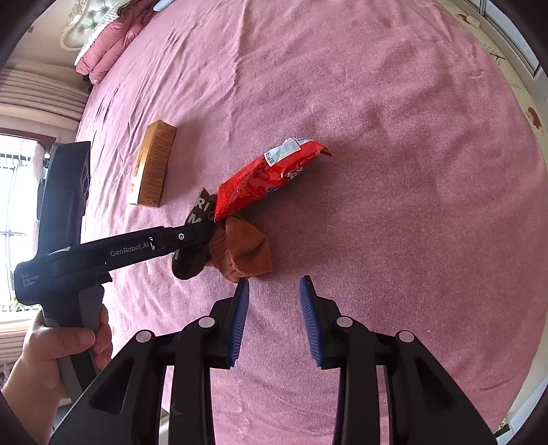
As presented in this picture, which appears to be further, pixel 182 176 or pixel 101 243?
pixel 182 176

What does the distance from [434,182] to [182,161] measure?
0.282m

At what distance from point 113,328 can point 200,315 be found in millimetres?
380

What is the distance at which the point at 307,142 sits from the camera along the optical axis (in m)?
0.150

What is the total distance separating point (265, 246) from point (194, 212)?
0.073 meters

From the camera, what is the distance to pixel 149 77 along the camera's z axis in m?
0.351

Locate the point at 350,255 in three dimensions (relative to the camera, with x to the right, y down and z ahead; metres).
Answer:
(0.060, 0.020, 0.155)

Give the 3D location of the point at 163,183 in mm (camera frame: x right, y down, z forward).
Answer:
(-155, -66, 267)

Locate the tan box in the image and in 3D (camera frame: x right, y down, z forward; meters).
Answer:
(152,164), at (-0.164, -0.089, 0.244)

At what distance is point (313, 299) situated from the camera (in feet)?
0.323

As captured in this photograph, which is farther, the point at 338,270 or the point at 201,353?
the point at 338,270

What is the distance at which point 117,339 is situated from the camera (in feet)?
1.202

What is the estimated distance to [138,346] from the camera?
61 millimetres

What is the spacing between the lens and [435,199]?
0.418 ft

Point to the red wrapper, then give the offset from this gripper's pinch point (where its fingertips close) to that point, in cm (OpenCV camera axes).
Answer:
(270, 174), offset (-0.3, -7.9, 3.0)

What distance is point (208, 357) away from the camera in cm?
6.7

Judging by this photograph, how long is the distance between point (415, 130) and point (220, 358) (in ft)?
0.670

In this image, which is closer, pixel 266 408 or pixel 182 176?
pixel 266 408

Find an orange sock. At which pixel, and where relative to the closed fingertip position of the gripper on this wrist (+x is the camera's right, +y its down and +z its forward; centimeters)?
(245, 253), offset (-2.2, -1.8, 3.4)

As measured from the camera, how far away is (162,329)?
266 mm
